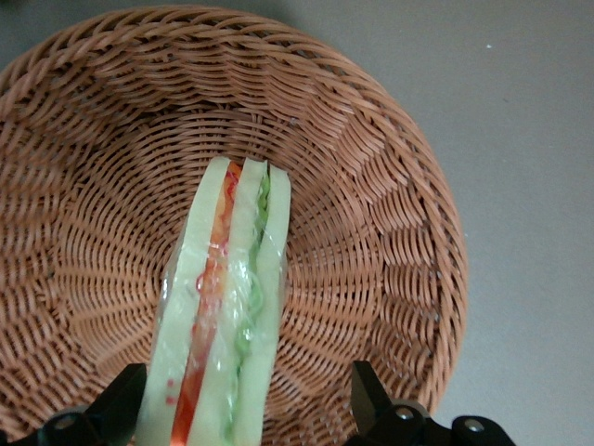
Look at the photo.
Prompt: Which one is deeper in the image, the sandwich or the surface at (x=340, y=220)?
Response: The surface at (x=340, y=220).

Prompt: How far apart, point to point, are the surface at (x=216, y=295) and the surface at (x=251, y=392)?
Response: Around 4.0 centimeters.

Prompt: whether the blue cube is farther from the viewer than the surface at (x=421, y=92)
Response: Not visible.

